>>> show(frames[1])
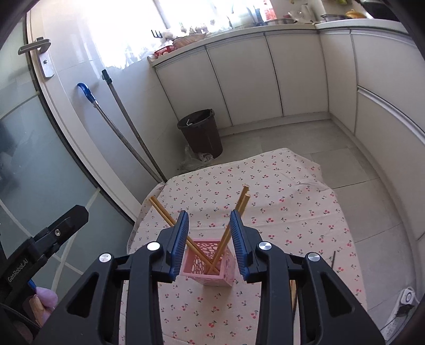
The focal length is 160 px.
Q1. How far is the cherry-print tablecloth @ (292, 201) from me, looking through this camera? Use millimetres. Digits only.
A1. 378

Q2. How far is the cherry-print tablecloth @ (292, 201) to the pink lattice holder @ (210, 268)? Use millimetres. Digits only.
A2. 258

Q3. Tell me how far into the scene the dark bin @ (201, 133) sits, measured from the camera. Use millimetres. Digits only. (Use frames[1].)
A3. 975

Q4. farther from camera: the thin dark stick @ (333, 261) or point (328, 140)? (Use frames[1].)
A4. point (328, 140)

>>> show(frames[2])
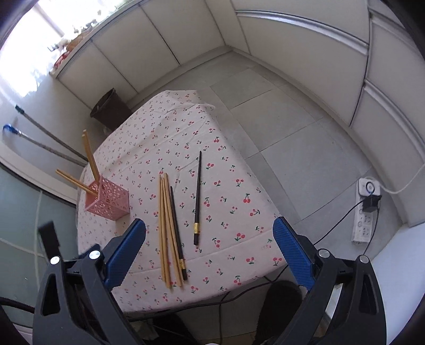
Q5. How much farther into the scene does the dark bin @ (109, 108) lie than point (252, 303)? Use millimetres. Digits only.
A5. 458

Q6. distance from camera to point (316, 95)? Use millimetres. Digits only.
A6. 497

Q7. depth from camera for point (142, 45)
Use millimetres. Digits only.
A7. 804

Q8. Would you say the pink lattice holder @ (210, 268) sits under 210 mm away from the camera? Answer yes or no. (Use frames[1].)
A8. no

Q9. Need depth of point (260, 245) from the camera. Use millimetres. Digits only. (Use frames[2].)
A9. 234

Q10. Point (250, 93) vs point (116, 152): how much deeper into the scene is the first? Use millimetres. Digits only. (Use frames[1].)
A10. 406

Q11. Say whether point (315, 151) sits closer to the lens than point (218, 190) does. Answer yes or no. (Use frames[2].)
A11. no

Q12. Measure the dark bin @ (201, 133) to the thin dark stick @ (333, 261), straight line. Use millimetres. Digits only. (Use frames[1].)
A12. 917

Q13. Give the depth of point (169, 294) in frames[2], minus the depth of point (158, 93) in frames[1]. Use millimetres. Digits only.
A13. -756

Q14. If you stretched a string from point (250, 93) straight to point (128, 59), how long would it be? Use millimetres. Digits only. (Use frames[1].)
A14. 828

